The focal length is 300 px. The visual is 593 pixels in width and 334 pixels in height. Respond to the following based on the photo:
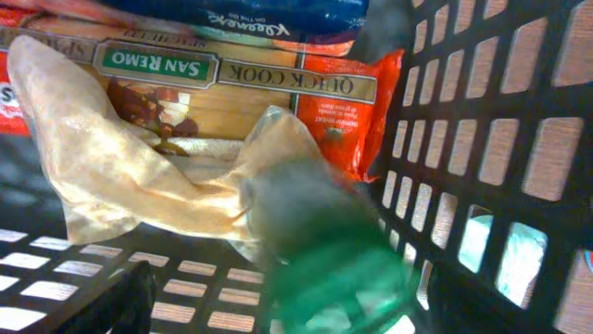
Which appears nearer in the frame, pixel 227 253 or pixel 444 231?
pixel 444 231

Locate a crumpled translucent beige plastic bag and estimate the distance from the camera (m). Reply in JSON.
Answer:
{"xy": [102, 159], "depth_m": 0.175}

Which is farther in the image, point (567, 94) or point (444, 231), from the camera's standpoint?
point (444, 231)

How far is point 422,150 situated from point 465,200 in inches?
1.90

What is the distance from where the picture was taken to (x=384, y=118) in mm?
202

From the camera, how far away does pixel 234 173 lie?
0.188 meters

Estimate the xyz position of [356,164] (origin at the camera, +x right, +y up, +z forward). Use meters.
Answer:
(0.043, 0.001, 0.206)

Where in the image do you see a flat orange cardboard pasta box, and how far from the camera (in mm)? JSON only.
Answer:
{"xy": [232, 79], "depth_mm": 194}

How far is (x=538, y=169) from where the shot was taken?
0.095 meters

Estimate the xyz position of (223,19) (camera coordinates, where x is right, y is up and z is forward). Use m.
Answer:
(-0.039, 0.082, 0.167)

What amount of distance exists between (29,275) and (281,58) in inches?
8.24

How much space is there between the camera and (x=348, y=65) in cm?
19.8

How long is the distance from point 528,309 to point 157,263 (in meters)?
0.212

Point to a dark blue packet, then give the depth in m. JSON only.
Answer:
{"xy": [277, 14], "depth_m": 0.158}

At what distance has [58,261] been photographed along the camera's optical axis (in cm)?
20.2

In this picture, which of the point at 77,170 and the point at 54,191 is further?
the point at 54,191

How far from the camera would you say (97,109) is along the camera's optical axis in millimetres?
173

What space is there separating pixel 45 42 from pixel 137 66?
0.061m

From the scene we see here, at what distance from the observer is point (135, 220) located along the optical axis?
0.762 ft

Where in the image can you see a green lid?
(323, 246)

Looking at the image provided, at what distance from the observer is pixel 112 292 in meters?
0.071
